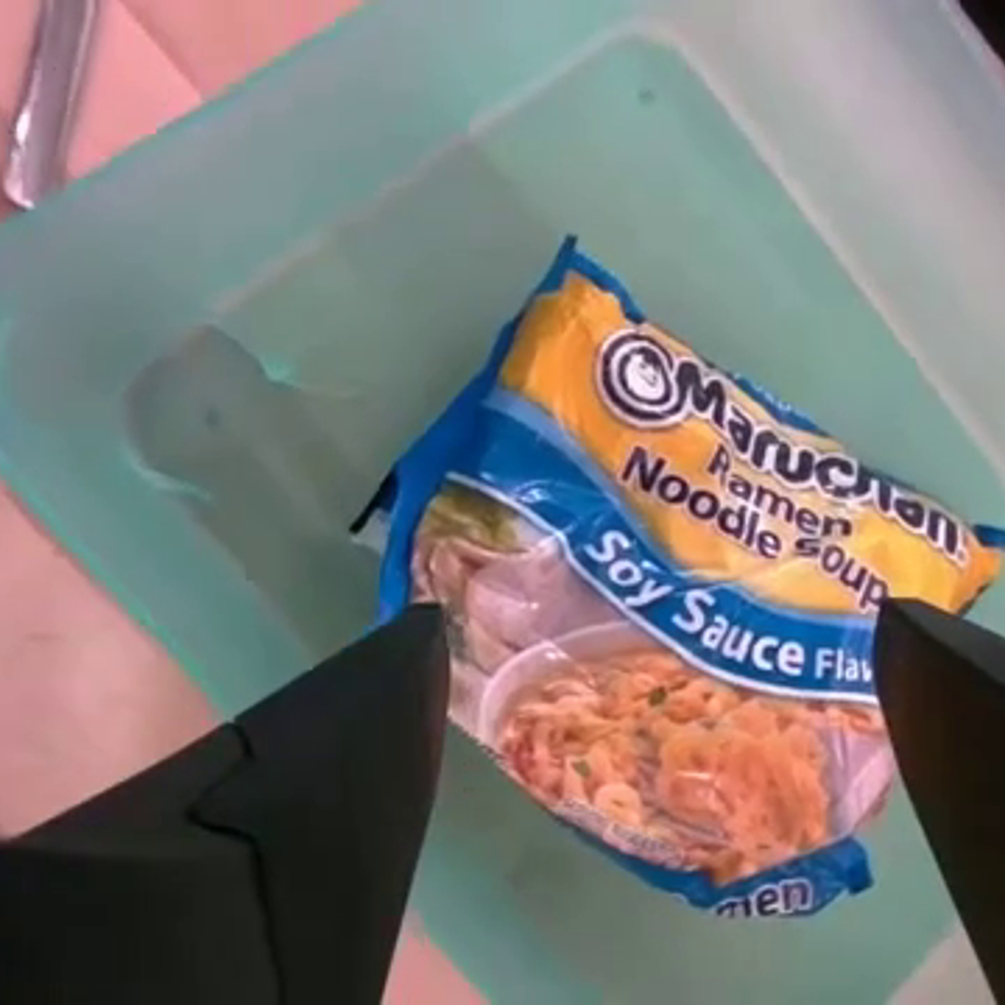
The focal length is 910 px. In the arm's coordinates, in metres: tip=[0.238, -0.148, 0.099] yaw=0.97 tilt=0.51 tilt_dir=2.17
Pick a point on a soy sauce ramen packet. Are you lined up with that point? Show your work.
Soy sauce ramen packet: at (682, 657)
Spot straight below the gripper: (581, 634)
Gap right in the image ≈ 0.021 m
Gap up in the image ≈ -0.004 m
Image right, in the arm's axes = (cos(yaw), sin(yaw)) = (cos(0.97), sin(0.97)) = (0.565, 0.825)
Image up, in the arm's axes = (-sin(yaw), cos(yaw)) = (-0.825, 0.565)
Move = gap right × image right + gap up × image up = 0.021 × (0.565, 0.825) + (-0.004) × (-0.825, 0.565) = (0.015, 0.015) m
Target = tip + move = (0.238, -0.148) + (0.015, 0.015) = (0.253, -0.133) m
Length of the move = √(0.015² + 0.015²) = 0.021 m
Lined up (within 0.02 m)? 0.021 ≥ 0.02, so no
